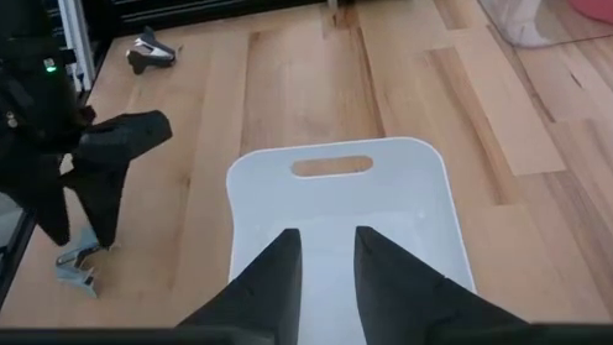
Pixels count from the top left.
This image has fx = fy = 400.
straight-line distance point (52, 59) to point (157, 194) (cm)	15.4
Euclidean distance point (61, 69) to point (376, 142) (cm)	20.4
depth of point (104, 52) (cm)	52.6
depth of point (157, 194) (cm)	36.4
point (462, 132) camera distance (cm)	36.3
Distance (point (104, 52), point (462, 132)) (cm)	45.9
